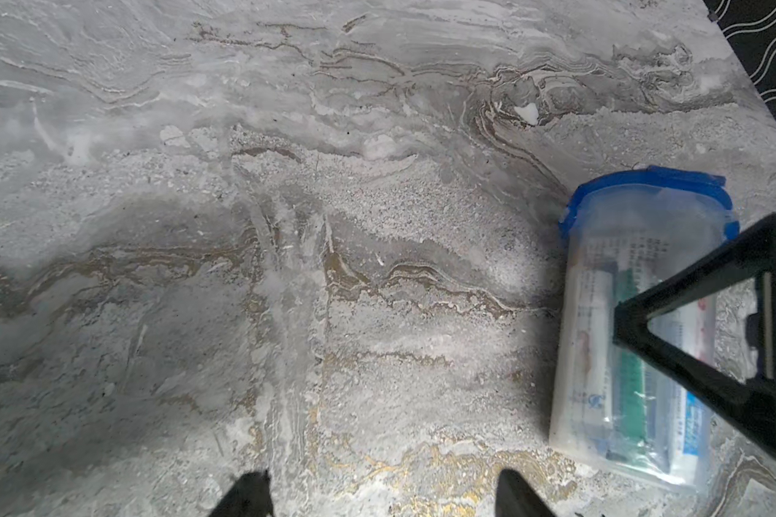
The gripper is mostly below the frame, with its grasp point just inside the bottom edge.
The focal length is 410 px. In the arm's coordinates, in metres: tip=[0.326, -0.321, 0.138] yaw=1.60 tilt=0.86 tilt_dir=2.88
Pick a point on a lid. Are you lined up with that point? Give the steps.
Lid: pixel (692, 182)
Going straight down, the gripper lands at: (305, 457)
Error right in the picture: about 0.187 m
Error up in the picture: about 0.129 m
Picture right, in the arm's axes = (cos(yaw), sin(yaw)) = (cos(1.60), sin(1.60)) = (-0.029, 1.000)
Picture up, in the arm's axes = (-sin(yaw), cos(yaw)) = (-1.000, -0.029)
Move = error right * picture right + error up * picture up = 0.187 * (-0.029, 1.000) + 0.129 * (-1.000, -0.029) = (-0.134, 0.183) m
New position = tip + move = (0.326, -0.321) + (-0.134, 0.183) = (0.192, -0.138) m
Distance to move = sqrt((-0.134)^2 + 0.183^2) = 0.227 m
Lined up (within 0.02 m)? 0.227 >= 0.02, so no
